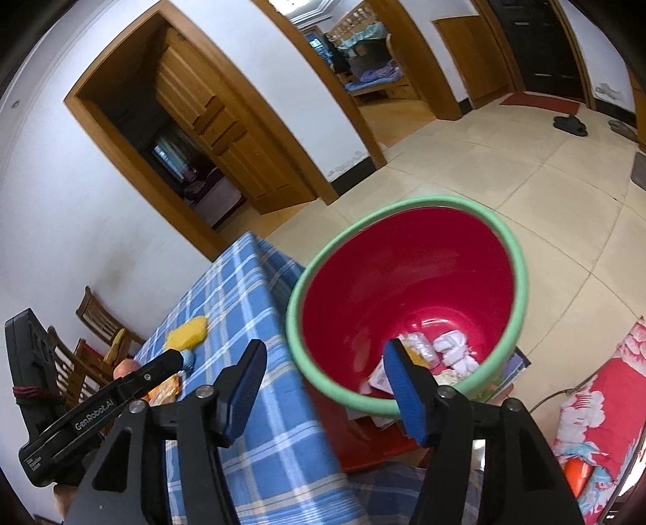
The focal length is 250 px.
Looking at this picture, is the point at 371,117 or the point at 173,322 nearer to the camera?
the point at 173,322

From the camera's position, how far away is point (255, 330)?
0.902ft

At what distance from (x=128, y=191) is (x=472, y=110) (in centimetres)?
274.9

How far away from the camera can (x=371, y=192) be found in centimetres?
147.8

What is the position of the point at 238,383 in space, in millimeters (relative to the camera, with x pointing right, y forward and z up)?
(-32, 83, -38)

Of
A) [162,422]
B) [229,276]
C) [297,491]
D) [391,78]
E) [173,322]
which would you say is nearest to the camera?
[162,422]

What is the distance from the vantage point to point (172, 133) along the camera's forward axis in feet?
11.42

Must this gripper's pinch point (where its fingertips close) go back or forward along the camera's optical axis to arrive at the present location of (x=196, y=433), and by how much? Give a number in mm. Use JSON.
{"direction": "back", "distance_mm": 74}

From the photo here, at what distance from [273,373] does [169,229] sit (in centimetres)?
161.4

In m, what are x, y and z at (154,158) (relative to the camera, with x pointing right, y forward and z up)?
(-3.309, 3.585, 2.398)

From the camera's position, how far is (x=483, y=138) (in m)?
1.18

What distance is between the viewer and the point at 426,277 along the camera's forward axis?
364 mm

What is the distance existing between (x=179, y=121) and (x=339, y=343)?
2.40 metres

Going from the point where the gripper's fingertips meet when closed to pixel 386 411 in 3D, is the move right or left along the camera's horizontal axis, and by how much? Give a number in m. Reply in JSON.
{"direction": "right", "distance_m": 0.046}

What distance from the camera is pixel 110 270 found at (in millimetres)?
1368

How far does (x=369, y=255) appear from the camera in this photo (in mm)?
334

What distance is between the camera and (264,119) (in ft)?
4.03

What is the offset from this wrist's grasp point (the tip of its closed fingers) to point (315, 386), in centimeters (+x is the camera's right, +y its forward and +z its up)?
(-0.8, 7.2, -5.5)

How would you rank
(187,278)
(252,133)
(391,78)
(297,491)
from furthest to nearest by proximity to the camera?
(391,78) > (187,278) > (252,133) > (297,491)

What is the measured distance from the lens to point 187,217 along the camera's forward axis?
1.46 metres

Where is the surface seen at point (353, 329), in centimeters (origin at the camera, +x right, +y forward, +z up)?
(4.5, 36.4, -7.2)

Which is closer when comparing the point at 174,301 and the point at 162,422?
the point at 162,422

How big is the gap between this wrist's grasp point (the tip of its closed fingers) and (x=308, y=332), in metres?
0.14

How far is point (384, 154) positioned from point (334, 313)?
5.948 ft

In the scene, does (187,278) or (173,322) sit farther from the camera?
(187,278)

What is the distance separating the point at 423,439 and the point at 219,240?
1.90 meters

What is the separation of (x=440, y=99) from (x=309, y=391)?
229.3 centimetres
